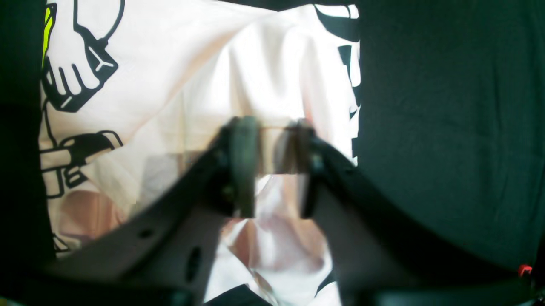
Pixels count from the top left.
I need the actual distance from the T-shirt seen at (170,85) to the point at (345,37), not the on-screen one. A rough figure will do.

147 millimetres

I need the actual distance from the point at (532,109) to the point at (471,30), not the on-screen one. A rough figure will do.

127 millimetres

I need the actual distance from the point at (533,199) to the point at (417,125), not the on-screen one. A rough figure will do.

209 millimetres

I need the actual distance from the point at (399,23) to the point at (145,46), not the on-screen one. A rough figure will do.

210 millimetres

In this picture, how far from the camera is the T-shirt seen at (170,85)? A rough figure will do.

172 millimetres

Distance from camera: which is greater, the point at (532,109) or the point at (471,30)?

The point at (532,109)

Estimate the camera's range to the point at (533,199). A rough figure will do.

285 millimetres

